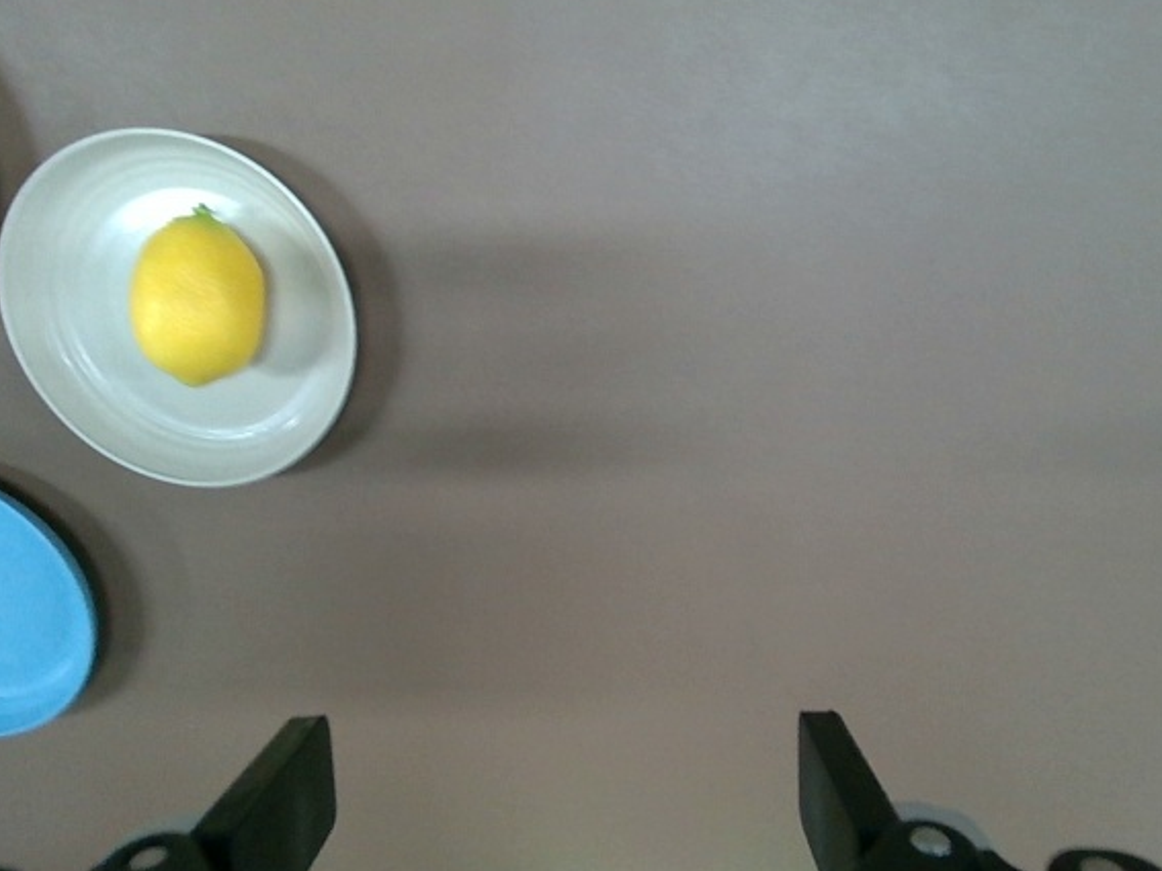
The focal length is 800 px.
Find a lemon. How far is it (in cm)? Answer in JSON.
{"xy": [197, 279], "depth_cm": 38.8}
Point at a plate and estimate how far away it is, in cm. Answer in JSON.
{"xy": [78, 222], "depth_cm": 43.4}
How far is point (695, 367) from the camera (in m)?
0.454
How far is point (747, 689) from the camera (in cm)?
52.3
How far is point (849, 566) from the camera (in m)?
0.491
